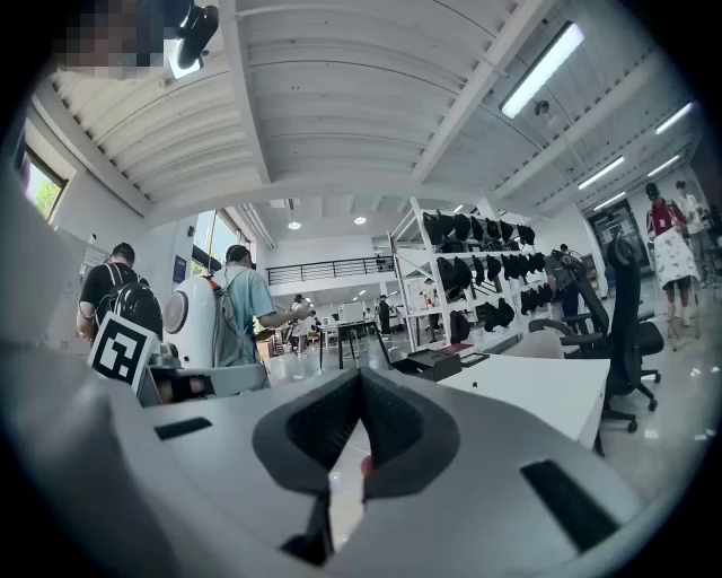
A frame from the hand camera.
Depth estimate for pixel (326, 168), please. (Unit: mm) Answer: 1824
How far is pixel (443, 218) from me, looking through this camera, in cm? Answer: 127.5
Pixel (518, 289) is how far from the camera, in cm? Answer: 138.1
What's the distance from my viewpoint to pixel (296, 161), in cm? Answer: 163.0
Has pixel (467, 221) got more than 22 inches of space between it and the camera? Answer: yes
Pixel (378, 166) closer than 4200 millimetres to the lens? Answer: yes
